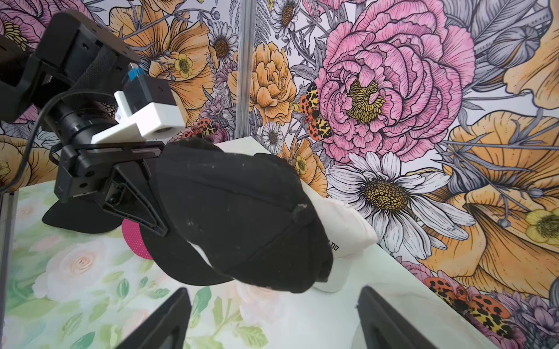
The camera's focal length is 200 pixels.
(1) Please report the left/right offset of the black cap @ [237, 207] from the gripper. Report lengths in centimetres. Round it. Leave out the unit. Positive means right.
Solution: -3
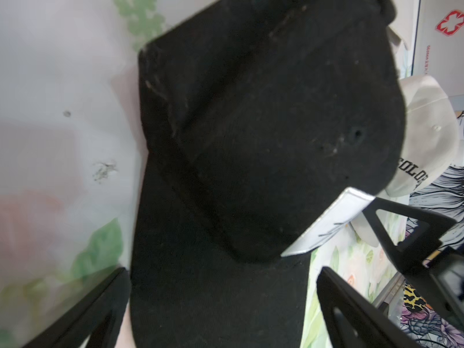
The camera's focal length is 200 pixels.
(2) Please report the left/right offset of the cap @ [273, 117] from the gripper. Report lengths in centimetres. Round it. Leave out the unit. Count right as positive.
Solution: +2
